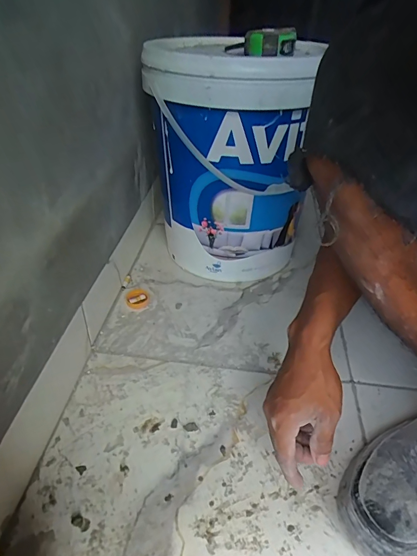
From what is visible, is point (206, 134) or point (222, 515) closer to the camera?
point (222, 515)

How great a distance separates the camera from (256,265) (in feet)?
2.232

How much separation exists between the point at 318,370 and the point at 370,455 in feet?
0.421

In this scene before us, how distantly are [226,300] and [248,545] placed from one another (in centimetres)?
36.9

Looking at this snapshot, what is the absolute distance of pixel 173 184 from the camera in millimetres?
632

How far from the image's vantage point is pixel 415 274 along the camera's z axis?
0.828 ft

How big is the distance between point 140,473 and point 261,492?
0.138 meters

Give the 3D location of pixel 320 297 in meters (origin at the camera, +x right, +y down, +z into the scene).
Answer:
(0.122, 0.021, 0.399)

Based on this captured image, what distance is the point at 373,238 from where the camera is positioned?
243 mm

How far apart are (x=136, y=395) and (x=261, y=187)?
359 mm

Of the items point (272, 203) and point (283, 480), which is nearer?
point (283, 480)

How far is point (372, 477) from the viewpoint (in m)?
0.377

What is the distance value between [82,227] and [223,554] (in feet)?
1.311

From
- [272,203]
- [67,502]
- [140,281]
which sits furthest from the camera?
[140,281]

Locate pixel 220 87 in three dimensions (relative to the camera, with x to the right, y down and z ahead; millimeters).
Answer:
(16, -248, 476)

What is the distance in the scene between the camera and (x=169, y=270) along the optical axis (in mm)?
725

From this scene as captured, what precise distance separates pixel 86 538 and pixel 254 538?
0.553ft

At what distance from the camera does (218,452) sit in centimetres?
43.9

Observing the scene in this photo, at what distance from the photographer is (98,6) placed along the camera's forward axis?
41.3 cm

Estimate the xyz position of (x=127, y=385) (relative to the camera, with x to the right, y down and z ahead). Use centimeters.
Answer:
(-11.4, 15.1, 51.2)

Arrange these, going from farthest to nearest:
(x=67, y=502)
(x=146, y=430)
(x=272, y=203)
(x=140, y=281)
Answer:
(x=140, y=281) > (x=272, y=203) > (x=146, y=430) > (x=67, y=502)

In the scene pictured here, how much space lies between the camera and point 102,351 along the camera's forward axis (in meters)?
0.561

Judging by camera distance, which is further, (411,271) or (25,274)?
(25,274)
